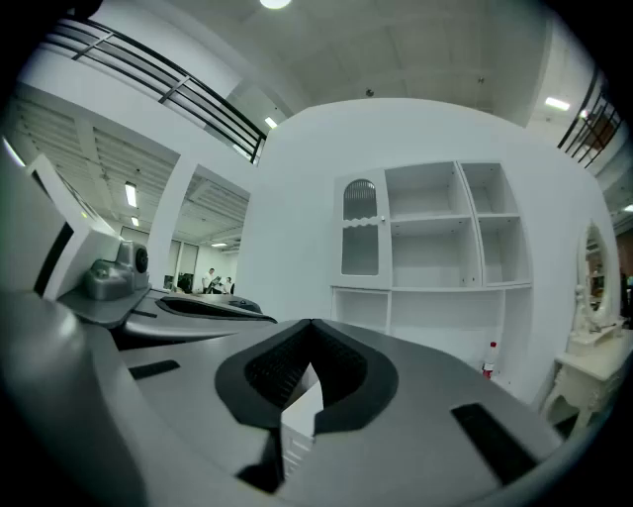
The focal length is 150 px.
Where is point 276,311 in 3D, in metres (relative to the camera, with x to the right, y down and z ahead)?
(-0.327, 0.546, 1.217)

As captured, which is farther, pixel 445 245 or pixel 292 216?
pixel 292 216

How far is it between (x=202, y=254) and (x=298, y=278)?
5780 millimetres

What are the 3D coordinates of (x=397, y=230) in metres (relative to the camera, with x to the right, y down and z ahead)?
(0.451, -0.099, 0.750)

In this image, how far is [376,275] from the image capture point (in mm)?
642

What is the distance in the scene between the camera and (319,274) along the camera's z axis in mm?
1079

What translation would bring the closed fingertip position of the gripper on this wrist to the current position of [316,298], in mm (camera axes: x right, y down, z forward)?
(20, 312, 948)

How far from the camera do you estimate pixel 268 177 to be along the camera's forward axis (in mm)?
1766

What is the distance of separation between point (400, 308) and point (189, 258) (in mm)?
6660

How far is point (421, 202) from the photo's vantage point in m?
0.811

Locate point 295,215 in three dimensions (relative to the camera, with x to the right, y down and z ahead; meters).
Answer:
(-0.174, -0.302, 1.346)

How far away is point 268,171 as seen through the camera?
5.938 feet

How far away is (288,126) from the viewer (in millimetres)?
1953

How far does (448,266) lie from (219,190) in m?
2.756

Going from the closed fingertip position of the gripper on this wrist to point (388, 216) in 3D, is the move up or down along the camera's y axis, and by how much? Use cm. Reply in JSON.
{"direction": "up", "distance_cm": 20.7}

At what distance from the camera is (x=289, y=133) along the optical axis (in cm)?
185.9

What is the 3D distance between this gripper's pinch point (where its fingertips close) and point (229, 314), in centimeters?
6.2

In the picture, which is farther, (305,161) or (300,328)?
(305,161)

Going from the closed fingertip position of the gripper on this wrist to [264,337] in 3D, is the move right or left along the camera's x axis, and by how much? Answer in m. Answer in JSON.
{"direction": "left", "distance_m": 0.021}

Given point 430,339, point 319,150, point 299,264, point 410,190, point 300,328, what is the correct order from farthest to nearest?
point 319,150, point 299,264, point 410,190, point 430,339, point 300,328

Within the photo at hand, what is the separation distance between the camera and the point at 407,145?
931mm

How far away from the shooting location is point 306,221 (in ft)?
4.139

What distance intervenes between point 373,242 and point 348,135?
1238mm

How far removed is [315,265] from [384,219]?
0.618 m

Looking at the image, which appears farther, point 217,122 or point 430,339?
point 217,122

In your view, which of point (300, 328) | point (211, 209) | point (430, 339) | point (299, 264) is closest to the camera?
point (300, 328)

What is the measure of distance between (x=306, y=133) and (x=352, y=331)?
217.4 cm
